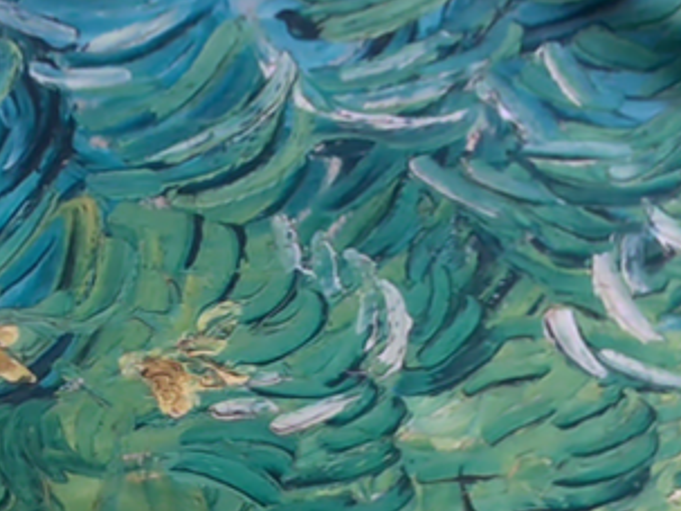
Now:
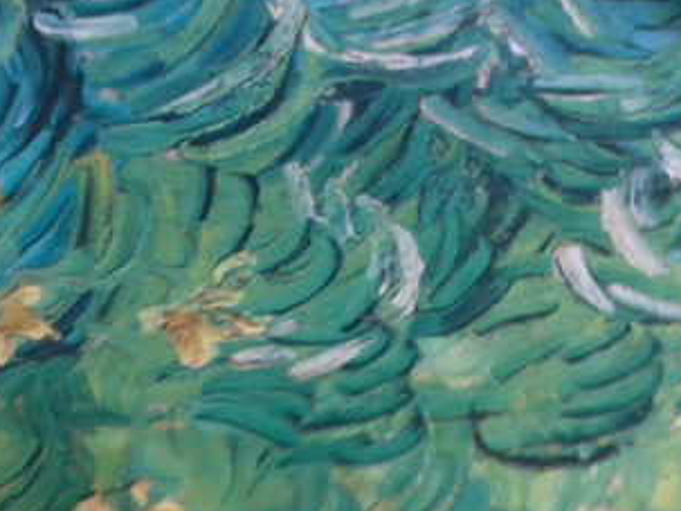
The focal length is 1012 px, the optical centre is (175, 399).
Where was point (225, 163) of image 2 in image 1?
[213, 212]
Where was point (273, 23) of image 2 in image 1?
[264, 81]
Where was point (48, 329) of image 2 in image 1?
[24, 371]
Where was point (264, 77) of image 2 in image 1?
[254, 132]
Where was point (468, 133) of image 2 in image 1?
[457, 194]
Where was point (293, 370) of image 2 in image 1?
[275, 423]
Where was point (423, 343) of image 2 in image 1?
[410, 401]
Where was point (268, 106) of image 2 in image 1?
[257, 159]
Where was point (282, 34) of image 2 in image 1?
[273, 92]
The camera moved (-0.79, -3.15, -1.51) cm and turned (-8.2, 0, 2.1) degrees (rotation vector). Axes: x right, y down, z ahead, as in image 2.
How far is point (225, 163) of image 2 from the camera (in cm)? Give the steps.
Match in image 1: (213, 212)
Lens distortion: small
Without the rotation = (213, 212) rotated by (8.2, 0, -2.1) degrees = (205, 56)
Shift in y = 56 − 163 = -107 px
Pixels from centre = 56 − 399 = -343 px
Depth = (focal length × move down − pixels from centre × move ahead) / shift = (1012 × (-3.15) − (-343) × (-1.51)) / (-107) = (-3187.8 − 517.93) / (-107) = -3705.73 / (-107) = 34.6 cm
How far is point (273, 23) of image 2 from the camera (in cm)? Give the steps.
Match in image 1: (264, 81)
Lens distortion: small
Without the rotation = (264, 81) rotated by (8.2, 0, -2.1) degrees = (254, -90)
Shift in y = -90 − 23 = -113 px
Pixels from centre = -90 − 399 = -489 px
Depth = (focal length × move down − pixels from centre × move ahead) / shift = (1012 × (-3.15) − (-489) × (-1.51)) / (-113) = (-3187.8 − 738.39) / (-113) = -3926.19 / (-113) = 34.7 cm
